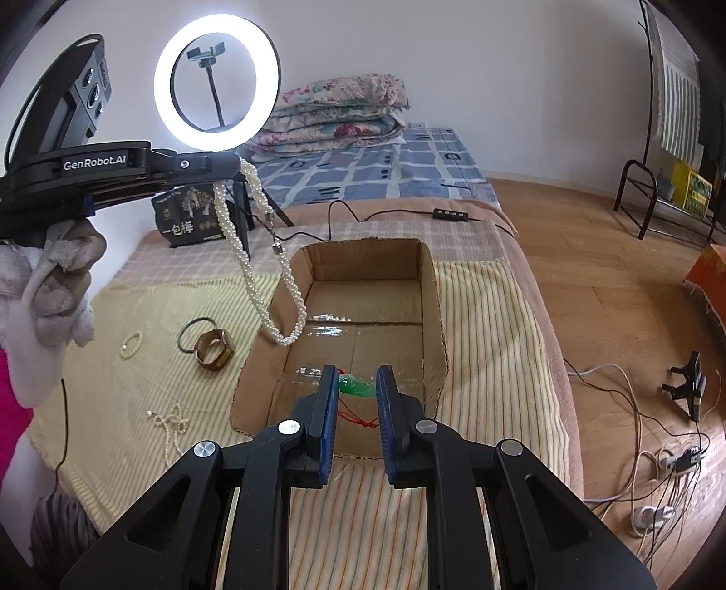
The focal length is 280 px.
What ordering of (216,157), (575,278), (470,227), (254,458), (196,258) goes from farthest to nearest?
(575,278), (196,258), (470,227), (216,157), (254,458)

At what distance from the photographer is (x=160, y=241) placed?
64.6 cm

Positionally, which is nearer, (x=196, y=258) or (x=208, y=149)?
(x=208, y=149)

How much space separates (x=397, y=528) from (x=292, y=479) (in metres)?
0.181

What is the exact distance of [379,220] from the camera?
20.28 inches

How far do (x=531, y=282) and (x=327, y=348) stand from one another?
311 millimetres

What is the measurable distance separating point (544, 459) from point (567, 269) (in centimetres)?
89.8

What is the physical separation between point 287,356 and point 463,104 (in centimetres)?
155.5

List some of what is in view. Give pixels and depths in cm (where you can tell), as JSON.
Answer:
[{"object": "bronze bangle", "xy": [213, 351]}, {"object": "dark snack bag", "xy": [186, 218], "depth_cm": 54.7}, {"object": "thin chain", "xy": [170, 422]}, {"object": "dark ring", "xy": [191, 334]}, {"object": "necklace", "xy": [249, 278]}, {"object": "tripod", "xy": [217, 82]}]

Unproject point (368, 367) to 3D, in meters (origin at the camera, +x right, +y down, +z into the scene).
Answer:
(0.012, 0.069, 0.287)

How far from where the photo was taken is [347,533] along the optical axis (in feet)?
0.570

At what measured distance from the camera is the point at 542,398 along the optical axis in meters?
0.226

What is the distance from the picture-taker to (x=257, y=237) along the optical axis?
1.783 feet

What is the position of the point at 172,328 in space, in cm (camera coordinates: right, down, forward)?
(-30.0, 4.4, 38.2)

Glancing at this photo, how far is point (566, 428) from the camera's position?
204mm

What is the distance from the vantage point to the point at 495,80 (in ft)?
3.269

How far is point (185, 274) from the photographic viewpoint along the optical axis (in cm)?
49.0

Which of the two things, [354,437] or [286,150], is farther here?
[286,150]
